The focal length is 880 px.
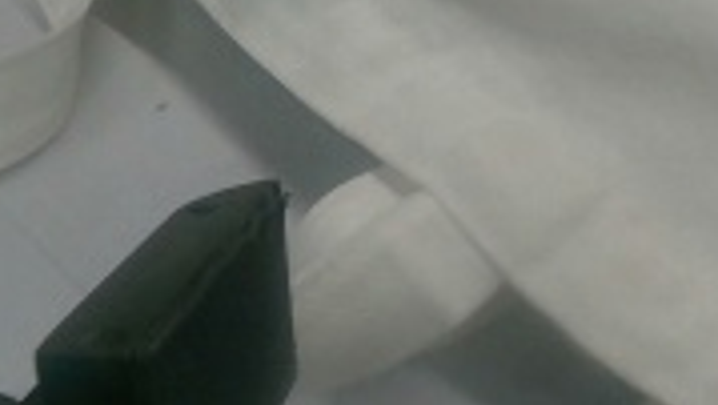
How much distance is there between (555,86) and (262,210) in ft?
0.31

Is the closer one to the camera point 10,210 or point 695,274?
point 695,274

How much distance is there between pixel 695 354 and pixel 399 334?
0.05m

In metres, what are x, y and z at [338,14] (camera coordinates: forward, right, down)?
(0.194, -0.004, -0.041)

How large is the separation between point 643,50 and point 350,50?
6.2 cm

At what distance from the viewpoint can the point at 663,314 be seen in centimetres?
14.1

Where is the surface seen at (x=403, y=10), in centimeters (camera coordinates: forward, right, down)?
(18.8, 1.0, -4.1)

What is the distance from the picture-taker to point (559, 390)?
167 millimetres

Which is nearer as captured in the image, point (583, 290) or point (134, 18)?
point (583, 290)

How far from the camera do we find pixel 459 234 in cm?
16.1

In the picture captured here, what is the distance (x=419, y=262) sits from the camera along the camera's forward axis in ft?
0.51

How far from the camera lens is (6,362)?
18.9cm

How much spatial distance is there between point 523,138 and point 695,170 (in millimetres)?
34

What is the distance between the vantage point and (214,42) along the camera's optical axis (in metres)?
0.25

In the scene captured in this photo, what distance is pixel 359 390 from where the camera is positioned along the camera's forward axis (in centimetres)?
17.3

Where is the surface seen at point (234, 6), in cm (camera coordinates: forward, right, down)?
(20.9, -2.8, -4.6)

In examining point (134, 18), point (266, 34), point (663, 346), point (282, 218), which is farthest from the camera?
point (134, 18)

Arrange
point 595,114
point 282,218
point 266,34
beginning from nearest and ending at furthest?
point 282,218 < point 595,114 < point 266,34

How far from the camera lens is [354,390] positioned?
0.17m

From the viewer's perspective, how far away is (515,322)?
0.18 metres

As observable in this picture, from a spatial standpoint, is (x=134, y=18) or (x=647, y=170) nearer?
(x=647, y=170)

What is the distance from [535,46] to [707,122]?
0.04 metres

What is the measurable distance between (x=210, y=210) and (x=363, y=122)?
90mm
